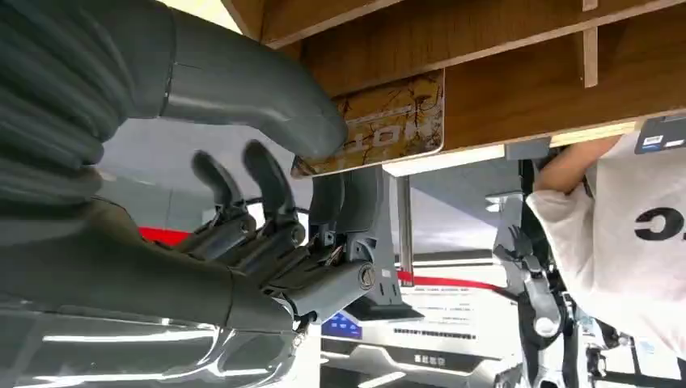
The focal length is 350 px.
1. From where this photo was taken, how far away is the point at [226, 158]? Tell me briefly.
Looks like 8.5ft.
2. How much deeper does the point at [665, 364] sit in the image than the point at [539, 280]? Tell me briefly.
The point at [665, 364] sits 13.3ft further back.
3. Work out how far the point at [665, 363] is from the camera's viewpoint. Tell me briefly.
About 18.7ft.
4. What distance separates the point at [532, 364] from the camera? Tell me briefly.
It's roughly 5.1ft from the lens.
